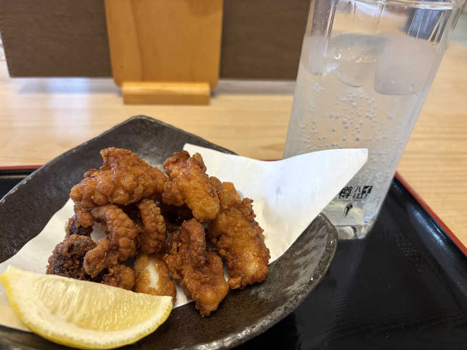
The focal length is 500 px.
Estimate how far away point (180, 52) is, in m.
0.49
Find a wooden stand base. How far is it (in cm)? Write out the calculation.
Location: (166, 93)
Opposite edges: (121, 91), (210, 94)
Size in pixels = sqrt((210 - 121)^2 + (94 - 91)^2) = 89 px
Real size: about 9.0 cm
Distance = focal length * real size / size in pixels = 500 * 9.0 / 89 = 50.6 cm
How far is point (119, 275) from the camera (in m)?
0.27
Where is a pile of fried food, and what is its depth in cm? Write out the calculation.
Location: (162, 230)
Opposite edges: (73, 216), (267, 249)
Size in pixels = sqrt((267 - 73)^2 + (249 - 216)^2) = 197 px
Real size: about 11.2 cm
Distance = focal length * real size / size in pixels = 500 * 11.2 / 197 = 28.4 cm
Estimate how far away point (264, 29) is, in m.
0.50
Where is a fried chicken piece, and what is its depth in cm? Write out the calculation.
Location: (240, 240)
Opposite edges: (227, 186), (250, 283)
Size in pixels = sqrt((250 - 227)^2 + (283 - 186)^2) = 100 px
Real size: about 5.9 cm
Distance = focal length * real size / size in pixels = 500 * 5.9 / 100 = 29.5 cm
